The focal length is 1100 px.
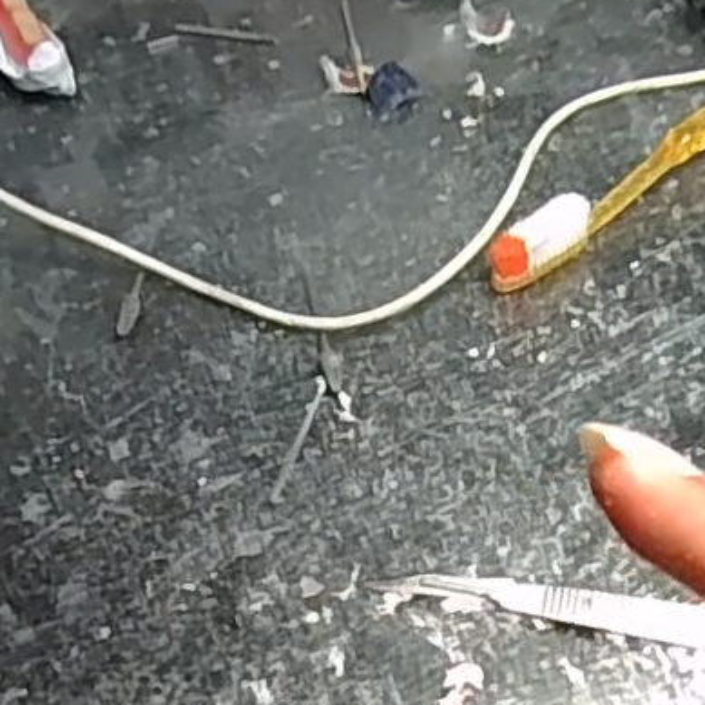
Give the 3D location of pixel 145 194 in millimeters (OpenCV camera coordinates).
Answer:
(-72, -55, 396)

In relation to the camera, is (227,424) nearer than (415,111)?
Yes

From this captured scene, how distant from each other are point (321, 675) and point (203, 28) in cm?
28.0

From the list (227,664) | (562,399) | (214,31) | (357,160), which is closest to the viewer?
(227,664)

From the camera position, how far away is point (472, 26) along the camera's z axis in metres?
0.43

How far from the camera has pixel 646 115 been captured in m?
0.39

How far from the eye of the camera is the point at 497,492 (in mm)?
304

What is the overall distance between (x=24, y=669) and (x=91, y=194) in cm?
17.5

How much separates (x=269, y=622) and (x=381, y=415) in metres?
0.07

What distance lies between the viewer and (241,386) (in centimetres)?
33.9

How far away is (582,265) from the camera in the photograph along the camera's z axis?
352 millimetres

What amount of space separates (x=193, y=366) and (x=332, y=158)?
0.10 meters

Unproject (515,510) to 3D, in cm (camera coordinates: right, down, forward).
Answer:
(4.5, 4.4, 30.0)

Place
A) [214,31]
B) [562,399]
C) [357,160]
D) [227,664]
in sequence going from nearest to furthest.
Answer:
[227,664], [562,399], [357,160], [214,31]

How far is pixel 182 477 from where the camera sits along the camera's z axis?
321 millimetres

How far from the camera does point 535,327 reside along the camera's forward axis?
0.34 m

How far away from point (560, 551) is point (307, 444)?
3.16 inches

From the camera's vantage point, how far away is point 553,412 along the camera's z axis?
1.044 feet

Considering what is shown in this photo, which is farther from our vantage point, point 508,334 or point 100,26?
point 100,26

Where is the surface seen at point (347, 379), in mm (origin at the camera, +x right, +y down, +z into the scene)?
(-1, 8, 333)

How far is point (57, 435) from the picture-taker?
1.096ft

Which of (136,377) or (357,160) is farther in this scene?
(357,160)

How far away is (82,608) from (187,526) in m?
0.04
